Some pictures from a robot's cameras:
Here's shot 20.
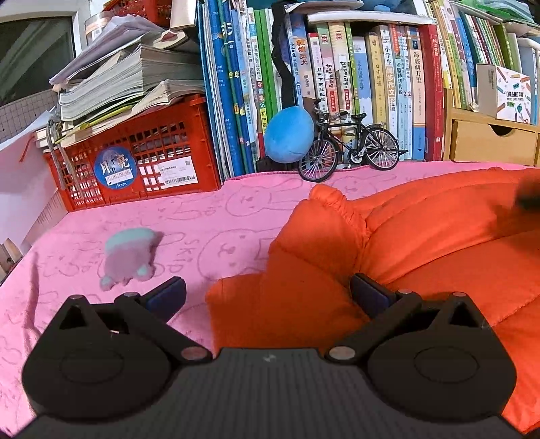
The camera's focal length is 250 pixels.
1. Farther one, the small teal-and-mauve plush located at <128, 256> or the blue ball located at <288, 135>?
The blue ball is more distant.
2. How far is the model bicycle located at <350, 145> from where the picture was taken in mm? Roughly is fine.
Close to 352 mm.
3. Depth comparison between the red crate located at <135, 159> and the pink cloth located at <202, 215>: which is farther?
The red crate is the more distant one.
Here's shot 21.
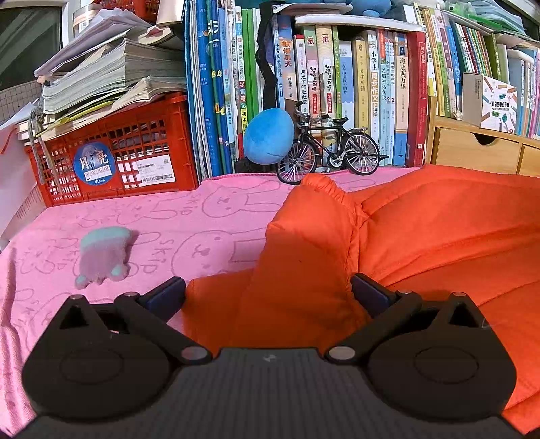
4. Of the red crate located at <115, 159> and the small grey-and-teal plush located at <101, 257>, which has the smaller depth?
Going with the small grey-and-teal plush.
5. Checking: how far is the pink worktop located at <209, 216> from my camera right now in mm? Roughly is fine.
I'd estimate 277 mm.
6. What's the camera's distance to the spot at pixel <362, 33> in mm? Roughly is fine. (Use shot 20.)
Roughly 290 mm from the viewpoint.
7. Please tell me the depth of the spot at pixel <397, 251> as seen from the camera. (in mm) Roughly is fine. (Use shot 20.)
About 137 mm.
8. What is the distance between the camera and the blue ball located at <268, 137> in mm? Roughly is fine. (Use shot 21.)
About 298 mm.
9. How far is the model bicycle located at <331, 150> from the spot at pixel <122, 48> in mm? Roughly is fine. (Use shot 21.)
I'd say 316 mm.
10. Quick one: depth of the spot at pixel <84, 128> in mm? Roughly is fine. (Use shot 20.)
Estimated at 249 mm.
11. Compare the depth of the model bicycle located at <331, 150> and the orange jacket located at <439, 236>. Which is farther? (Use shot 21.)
That would be the model bicycle.
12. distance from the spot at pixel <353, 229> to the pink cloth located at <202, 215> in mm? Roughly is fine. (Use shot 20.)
Around 192 mm.
